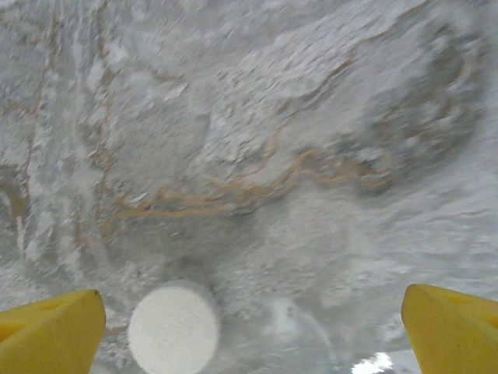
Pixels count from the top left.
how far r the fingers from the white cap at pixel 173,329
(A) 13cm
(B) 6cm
(B)

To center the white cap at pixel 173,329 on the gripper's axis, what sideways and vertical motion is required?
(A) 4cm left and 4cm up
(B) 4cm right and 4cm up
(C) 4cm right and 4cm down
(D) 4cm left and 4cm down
(D)

